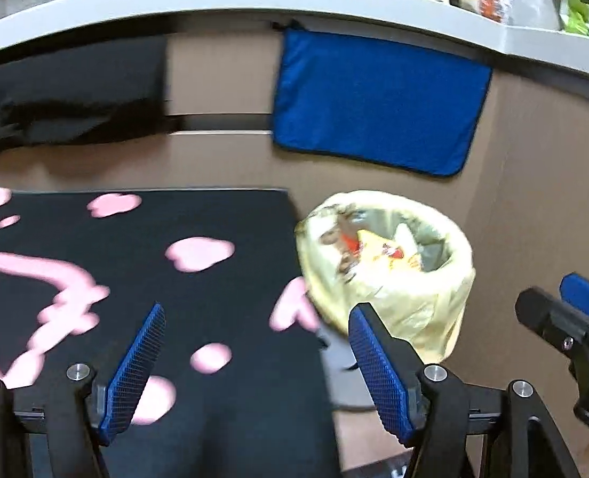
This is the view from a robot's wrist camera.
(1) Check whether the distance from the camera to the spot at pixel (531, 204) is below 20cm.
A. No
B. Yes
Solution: A
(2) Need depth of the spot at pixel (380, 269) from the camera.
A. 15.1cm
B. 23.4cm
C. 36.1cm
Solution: C
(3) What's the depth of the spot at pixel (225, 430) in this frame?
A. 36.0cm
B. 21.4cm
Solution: B
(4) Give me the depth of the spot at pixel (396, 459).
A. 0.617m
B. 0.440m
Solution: B
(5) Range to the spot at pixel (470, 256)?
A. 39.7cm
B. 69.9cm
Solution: A
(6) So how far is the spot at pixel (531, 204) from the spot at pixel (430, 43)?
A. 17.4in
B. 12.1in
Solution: B
